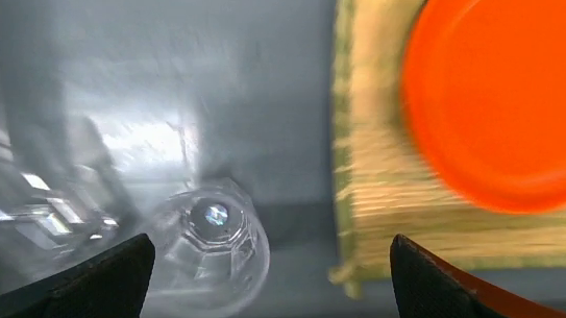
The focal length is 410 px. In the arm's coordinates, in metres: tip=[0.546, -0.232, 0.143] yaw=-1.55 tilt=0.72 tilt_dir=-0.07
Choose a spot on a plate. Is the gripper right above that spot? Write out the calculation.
Plate: pixel (515, 75)
Going straight down, the gripper lands at: (261, 189)
Gap right in the image ≈ 0.148 m
Gap up in the image ≈ 0.072 m
Image right, in the arm's axes = (cos(yaw), sin(yaw)) = (cos(-1.55), sin(-1.55)) = (0.021, -1.000)
Image up, in the arm's axes = (-sin(yaw), cos(yaw)) = (1.000, 0.021)
Move = gap right * image right + gap up * image up = 0.148 * (0.021, -1.000) + 0.072 * (1.000, 0.021) = (0.075, -0.146) m
Goal = tip + move = (0.546, -0.232) + (0.075, -0.146) = (0.621, -0.378) m
Length of the move = sqrt(0.075^2 + (-0.146)^2) = 0.164 m
Lined up (within 0.02 m)? 0.164 >= 0.02, so no
